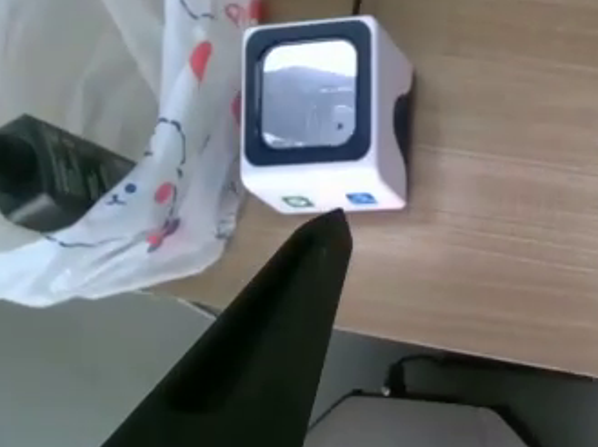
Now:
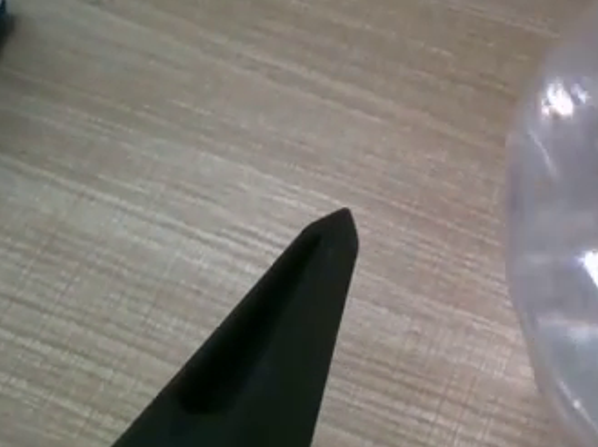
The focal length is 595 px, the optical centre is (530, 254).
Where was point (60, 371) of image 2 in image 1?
[527, 246]
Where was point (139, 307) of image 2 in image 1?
[552, 210]
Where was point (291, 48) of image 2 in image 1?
[573, 55]
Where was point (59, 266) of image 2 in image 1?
[502, 199]
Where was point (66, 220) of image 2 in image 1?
[494, 176]
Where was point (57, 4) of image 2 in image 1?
[430, 60]
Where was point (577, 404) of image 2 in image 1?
out of view
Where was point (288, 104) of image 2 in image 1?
[584, 88]
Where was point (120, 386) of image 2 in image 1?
[559, 247]
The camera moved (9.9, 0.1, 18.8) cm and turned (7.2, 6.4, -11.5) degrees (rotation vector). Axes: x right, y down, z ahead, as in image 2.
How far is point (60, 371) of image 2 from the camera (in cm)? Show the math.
Same point in image 1: (527, 246)
Lens distortion: small
Without the rotation = (527, 246) rotated by (-7.2, -6.4, 11.5) degrees = (454, 314)
Shift in x = 454 - 60 = 394 px
Pixels from centre = 454 - 530 = -76 px
Depth = (focal length * move right - pixels from centre * move ahead) / shift = (595 * 9.9 - (-76) * 18.8) / 394 = (5890.5 - (-1428.8)) / 394 = 7319.3 / 394 = 18.6 cm
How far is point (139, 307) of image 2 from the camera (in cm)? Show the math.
Same point in image 1: (552, 210)
Lens distortion: small
Without the rotation = (552, 210) rotated by (-7.2, -6.4, 11.5) degrees = (487, 283)
Shift in x = 487 - 139 = 348 px
Pixels from centre = 487 - 530 = -43 px
Depth = (focal length * move right - pixels from centre * move ahead) / shift = (595 * 9.9 - (-43) * 18.8) / 348 = (5890.5 - (-808.4)) / 348 = 6698.9 / 348 = 19.2 cm
